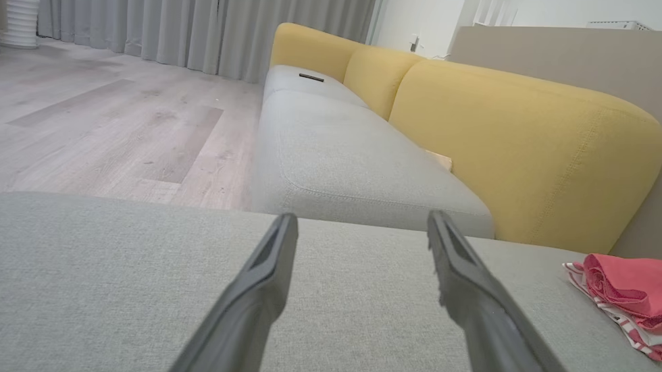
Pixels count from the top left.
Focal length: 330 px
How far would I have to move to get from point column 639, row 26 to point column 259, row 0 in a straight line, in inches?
Around 129.5 inches
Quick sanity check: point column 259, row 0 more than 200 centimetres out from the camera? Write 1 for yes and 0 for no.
1
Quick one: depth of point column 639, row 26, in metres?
Around 0.885 metres
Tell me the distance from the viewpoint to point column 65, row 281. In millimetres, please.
Around 279 millimetres
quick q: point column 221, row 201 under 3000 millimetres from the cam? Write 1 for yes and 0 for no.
1
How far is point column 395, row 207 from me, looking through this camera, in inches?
Around 27.8 inches
